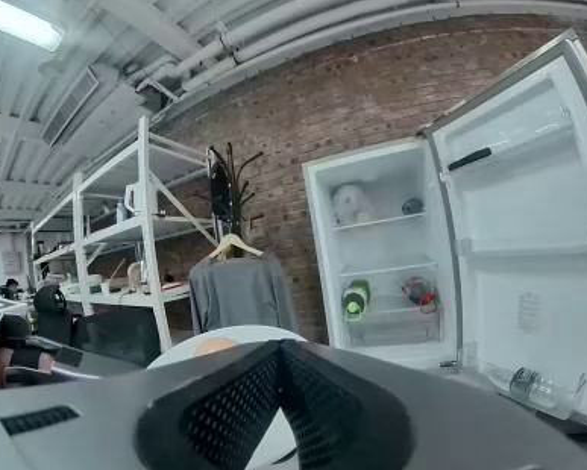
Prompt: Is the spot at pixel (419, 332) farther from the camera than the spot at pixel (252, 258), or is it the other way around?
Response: the spot at pixel (252, 258)

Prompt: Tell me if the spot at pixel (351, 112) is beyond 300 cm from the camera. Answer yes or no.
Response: no

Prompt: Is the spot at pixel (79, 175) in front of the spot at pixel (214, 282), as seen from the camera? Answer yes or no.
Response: no

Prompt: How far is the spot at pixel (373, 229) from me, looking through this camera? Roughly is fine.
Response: 118 cm

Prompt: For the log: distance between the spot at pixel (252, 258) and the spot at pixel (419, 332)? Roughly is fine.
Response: 79 cm

